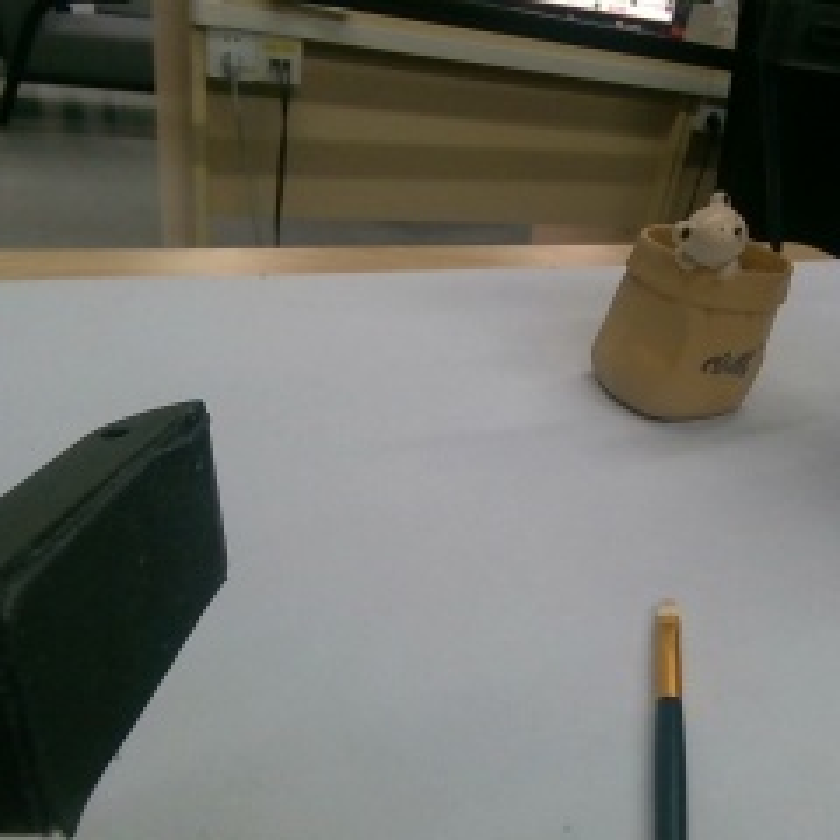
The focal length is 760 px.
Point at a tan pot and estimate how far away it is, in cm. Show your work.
Pixel: (684, 330)
Edge pixels: (614, 298), (766, 352)
Size in pixels = sqrt((766 - 614)**2 + (352 - 298)**2) = 161 px
Real size ~ 7.8 cm
Depth = focal length * real size / size in pixels = 760 * 7.8 / 161 = 36.8 cm
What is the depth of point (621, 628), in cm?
24.3
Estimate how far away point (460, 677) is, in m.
0.215
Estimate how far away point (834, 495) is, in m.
0.338
